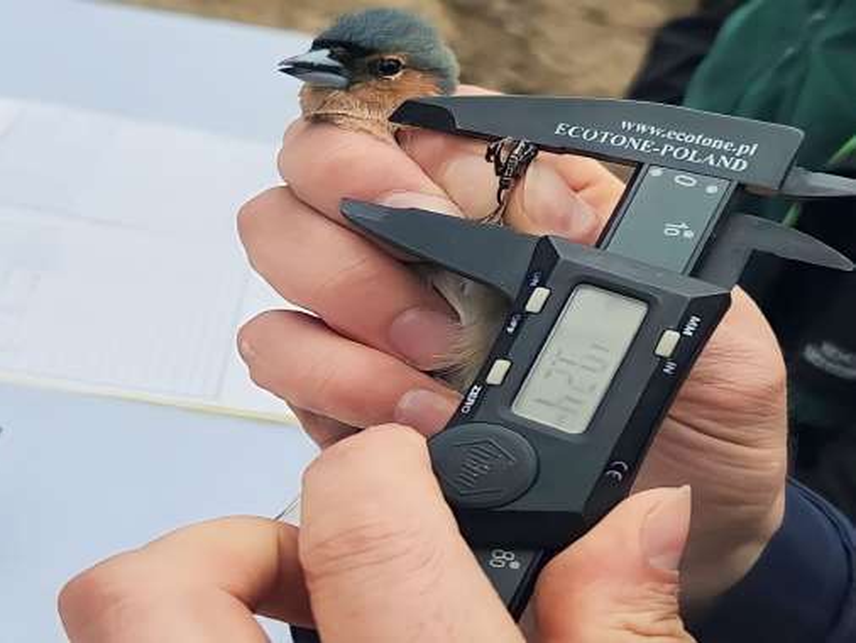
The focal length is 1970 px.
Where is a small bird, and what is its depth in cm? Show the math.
Pixel: (367, 104)
Edges: (351, 16), (479, 368)
Apparent span = √((479 - 351)² + (368 - 16)²) = 375 px
True span ≈ 6.0 cm
Depth = focal length · true span / apparent span = 1970 · 6.0 / 375 = 31.5 cm
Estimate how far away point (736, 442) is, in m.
0.298
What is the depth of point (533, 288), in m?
0.240
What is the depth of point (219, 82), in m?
0.452
